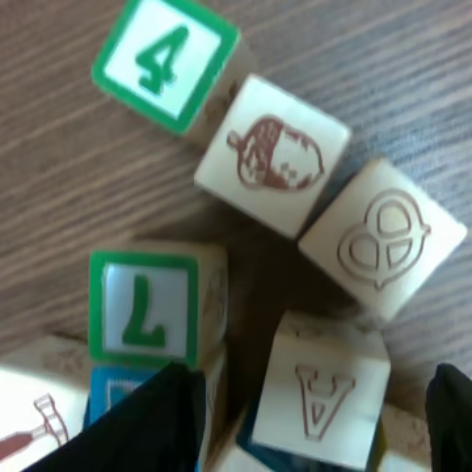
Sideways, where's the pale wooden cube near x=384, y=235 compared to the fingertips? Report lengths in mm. right by 21 millimeters
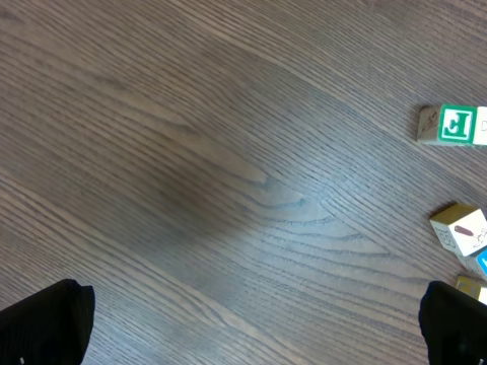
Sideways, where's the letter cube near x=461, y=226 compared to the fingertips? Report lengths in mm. right by 179 millimeters
